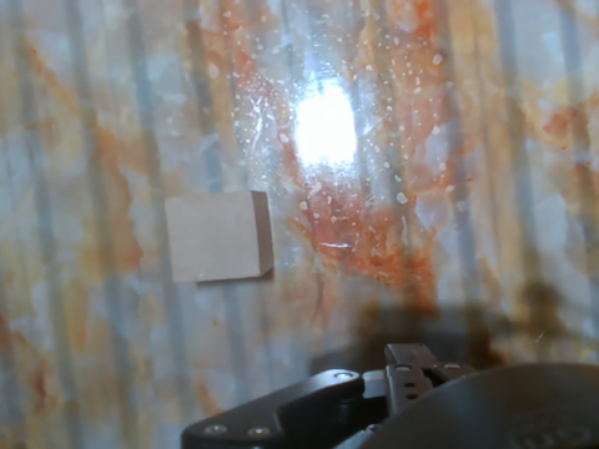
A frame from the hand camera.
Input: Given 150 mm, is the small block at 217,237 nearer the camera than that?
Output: No.
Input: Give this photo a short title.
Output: Block on a Marbled Surface
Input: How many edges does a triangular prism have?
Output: A triangular prism has nine edges.
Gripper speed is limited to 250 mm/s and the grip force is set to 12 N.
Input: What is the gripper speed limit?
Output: The gripper speed is limited to 250 mm/s.
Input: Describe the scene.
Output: A plain, light-coloured block sits on a shiny surface with a marbled orange, white and grey pattern. A bright light reflects off the surface near the top, and part of a dark gripper shows at the bottom right.
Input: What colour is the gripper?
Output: Black or dark grey
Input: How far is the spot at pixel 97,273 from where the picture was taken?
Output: 440 mm.
